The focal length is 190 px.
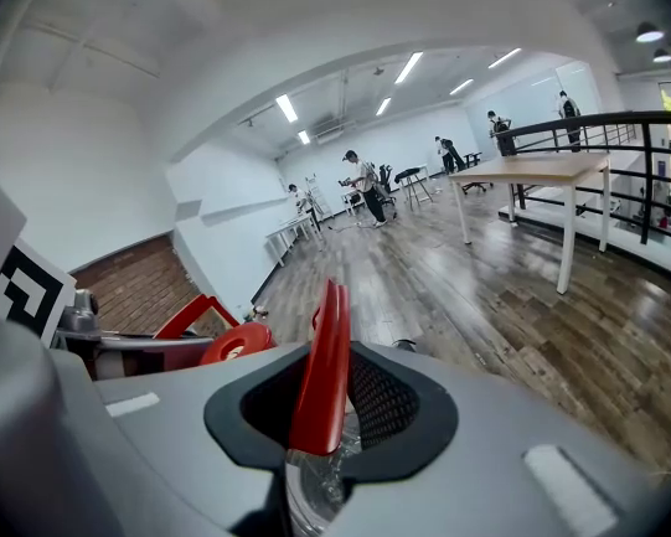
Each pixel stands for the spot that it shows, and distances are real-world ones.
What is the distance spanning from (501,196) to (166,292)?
4.54 m

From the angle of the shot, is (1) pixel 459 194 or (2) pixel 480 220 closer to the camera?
(1) pixel 459 194

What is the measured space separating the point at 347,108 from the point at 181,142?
17.702 ft

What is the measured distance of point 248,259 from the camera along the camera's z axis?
114.08 inches

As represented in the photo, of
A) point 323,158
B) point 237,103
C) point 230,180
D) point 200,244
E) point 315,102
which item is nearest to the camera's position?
point 237,103

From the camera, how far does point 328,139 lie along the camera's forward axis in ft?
17.79

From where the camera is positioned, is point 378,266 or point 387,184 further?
point 387,184

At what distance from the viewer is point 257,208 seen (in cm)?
375.9

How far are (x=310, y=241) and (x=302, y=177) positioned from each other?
2.72 meters

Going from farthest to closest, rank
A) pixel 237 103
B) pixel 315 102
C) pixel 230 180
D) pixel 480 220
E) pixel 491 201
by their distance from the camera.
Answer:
pixel 315 102
pixel 230 180
pixel 491 201
pixel 480 220
pixel 237 103

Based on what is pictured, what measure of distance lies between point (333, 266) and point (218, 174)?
8.052 feet

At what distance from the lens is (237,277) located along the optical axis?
2.47 meters

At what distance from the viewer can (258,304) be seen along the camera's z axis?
8.568 ft

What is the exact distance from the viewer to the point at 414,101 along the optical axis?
4669 mm

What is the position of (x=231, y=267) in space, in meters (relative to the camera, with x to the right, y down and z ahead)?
(-1.454, 0.001, 2.399)

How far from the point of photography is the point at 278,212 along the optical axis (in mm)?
4990

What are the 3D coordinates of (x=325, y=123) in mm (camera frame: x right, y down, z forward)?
(-320, -4789, 5102)

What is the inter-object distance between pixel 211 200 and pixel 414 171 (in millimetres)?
3686

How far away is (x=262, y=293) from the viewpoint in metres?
2.93

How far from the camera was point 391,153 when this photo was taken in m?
5.52

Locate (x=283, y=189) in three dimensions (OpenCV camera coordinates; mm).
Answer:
(-1860, -2810, 6106)

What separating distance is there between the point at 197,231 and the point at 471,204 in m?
3.94
